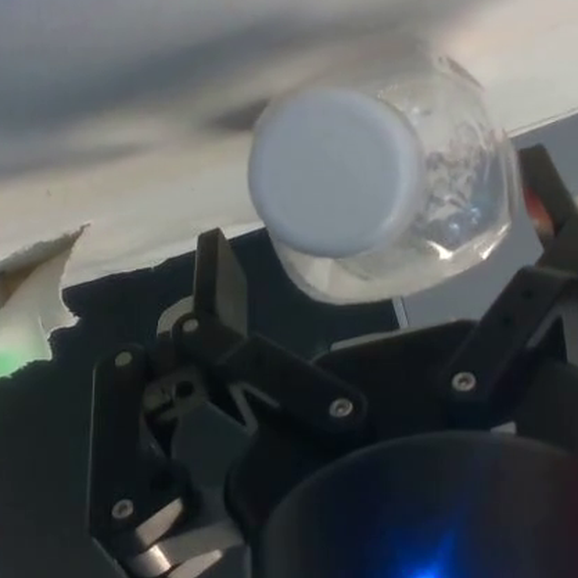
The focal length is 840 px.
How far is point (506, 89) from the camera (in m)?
0.370
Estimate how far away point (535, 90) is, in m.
0.413
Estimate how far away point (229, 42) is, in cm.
16.0
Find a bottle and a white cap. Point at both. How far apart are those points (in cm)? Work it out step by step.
Bottle: at (384, 185), depth ≈ 15.1 cm
White cap: at (338, 165), depth ≈ 15.3 cm
Difference across the image ≈ 0.9 cm
Depth difference = 15.3 − 15.1 = 0.2 cm
Distance = √(difference across the image² + depth difference²) = √(0.9² + 0.2²) = 0.9 cm
